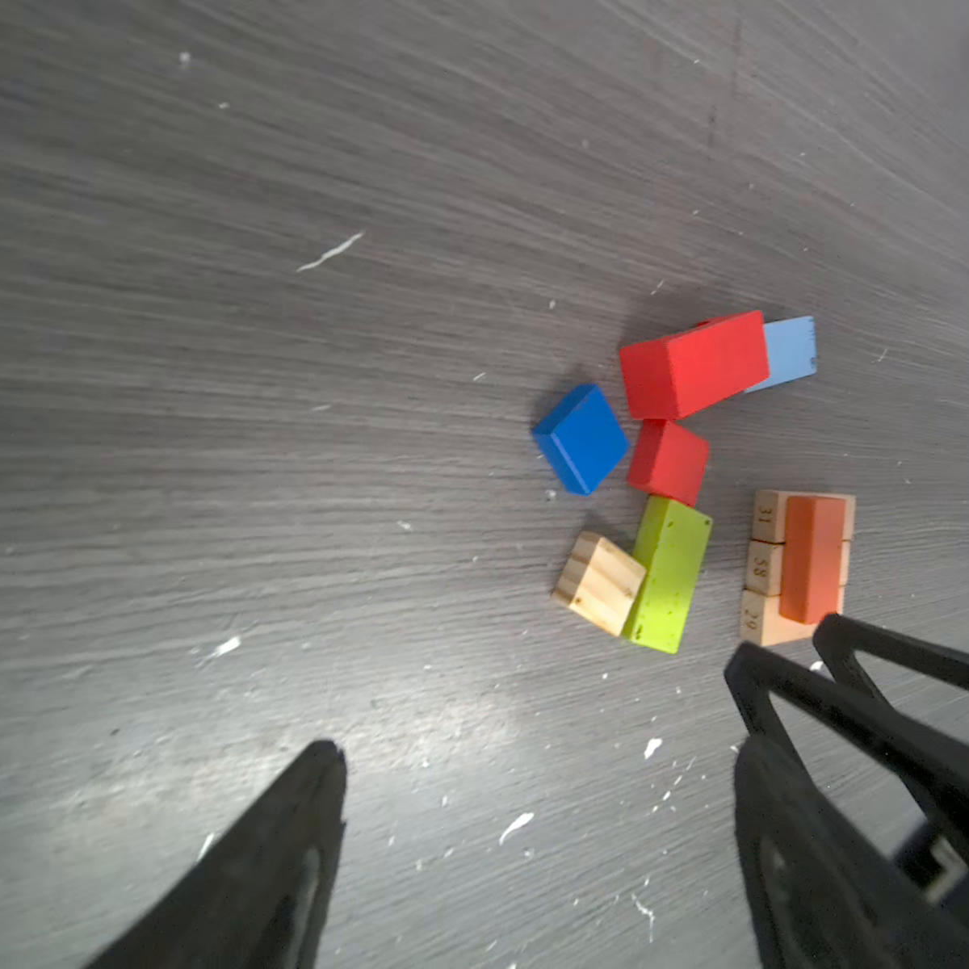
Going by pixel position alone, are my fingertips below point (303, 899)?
no
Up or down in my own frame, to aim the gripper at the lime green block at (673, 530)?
down
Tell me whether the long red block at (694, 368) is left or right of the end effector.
right
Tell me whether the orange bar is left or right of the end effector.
right
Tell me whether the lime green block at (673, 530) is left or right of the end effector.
right
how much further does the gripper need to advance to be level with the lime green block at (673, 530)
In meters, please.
0.138 meters
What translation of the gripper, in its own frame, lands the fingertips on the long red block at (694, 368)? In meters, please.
right by 0.068 meters, then up by 0.022 meters, then forward by 0.148 meters
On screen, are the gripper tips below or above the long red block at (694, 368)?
below
